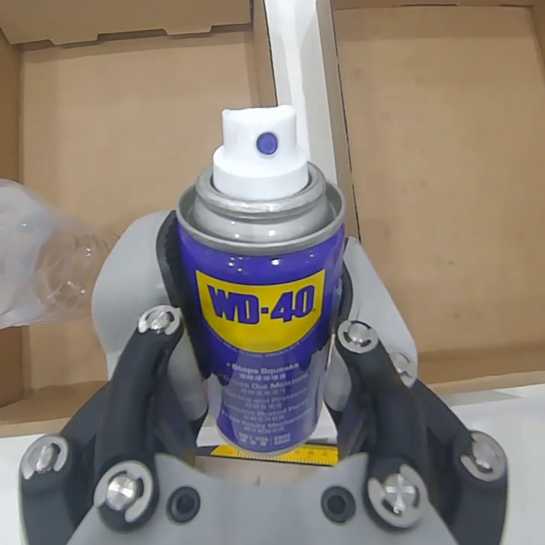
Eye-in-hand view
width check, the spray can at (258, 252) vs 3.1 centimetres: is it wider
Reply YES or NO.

YES.

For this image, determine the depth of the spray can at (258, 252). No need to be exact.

3 inches.

